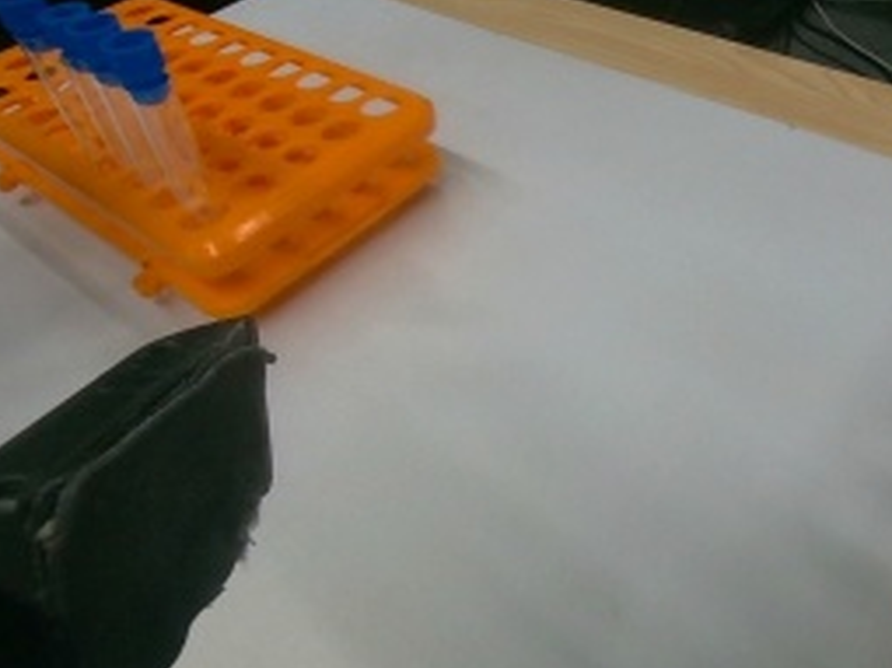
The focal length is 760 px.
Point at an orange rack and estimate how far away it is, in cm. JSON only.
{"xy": [320, 159], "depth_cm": 30.1}
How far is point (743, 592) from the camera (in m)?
0.21
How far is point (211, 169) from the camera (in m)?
0.30
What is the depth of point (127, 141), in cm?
26.7
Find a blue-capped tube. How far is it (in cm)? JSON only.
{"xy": [134, 54], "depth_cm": 22.9}
